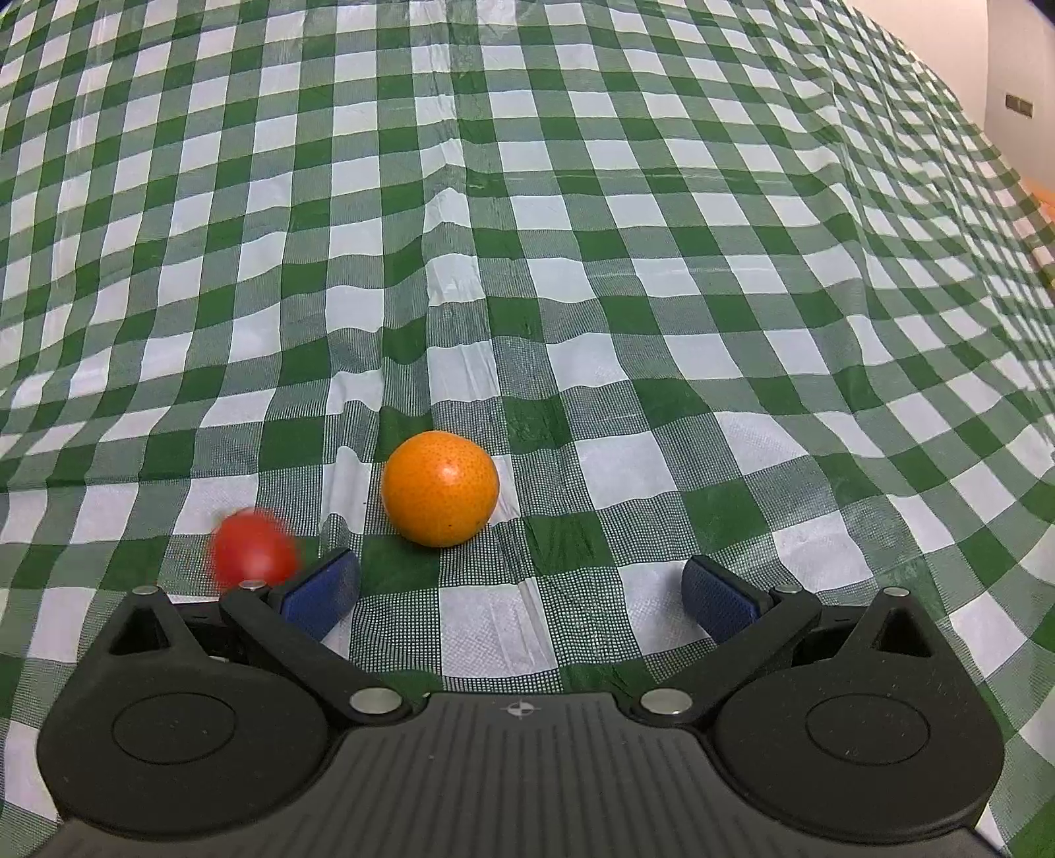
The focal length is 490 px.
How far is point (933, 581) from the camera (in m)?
0.13
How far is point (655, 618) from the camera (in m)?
0.14
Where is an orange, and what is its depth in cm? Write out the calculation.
Position in the image: (440, 487)
Opposite edges: (385, 463), (490, 515)
Size in the image = √((490 - 385)² + (515 - 463)²) = 117 px
Actual size ≈ 3.9 cm
Depth = focal length × actual size / size in the image = 490 × 3.9 / 117 = 16.3 cm
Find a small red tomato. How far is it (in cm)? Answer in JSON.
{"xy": [254, 546], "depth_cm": 12.1}
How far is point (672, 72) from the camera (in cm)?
31.6
